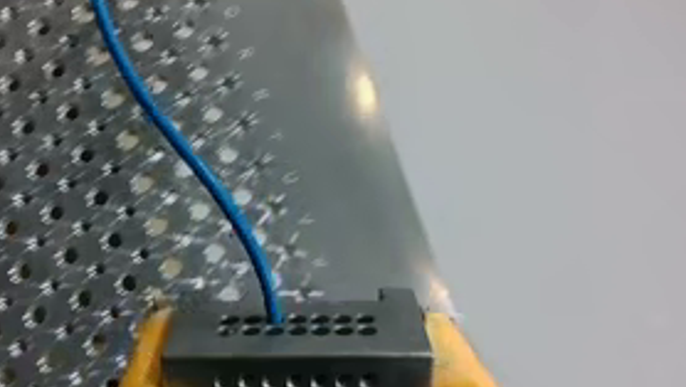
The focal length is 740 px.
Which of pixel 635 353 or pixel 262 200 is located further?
pixel 635 353

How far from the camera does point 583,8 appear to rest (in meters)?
0.369

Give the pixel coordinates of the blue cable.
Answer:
(166, 122)

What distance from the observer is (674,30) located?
1.233ft

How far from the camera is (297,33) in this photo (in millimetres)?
343

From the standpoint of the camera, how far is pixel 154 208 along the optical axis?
1.051 feet

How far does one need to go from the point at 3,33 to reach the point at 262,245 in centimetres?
14.8

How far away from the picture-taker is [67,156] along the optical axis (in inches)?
12.52

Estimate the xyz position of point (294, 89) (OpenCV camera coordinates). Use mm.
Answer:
(-22, -47, 338)

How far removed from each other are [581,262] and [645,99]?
0.084 m

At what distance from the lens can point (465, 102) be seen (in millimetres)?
353

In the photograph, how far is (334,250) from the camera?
33.0cm

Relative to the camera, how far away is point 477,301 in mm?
340

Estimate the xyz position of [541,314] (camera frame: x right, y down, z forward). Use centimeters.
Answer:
(9.0, 5.5, 34.5)

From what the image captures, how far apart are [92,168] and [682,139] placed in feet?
0.899

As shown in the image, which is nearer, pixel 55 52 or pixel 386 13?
pixel 55 52

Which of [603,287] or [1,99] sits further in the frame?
[603,287]

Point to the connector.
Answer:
[302, 356]

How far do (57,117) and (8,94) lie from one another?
0.076 feet
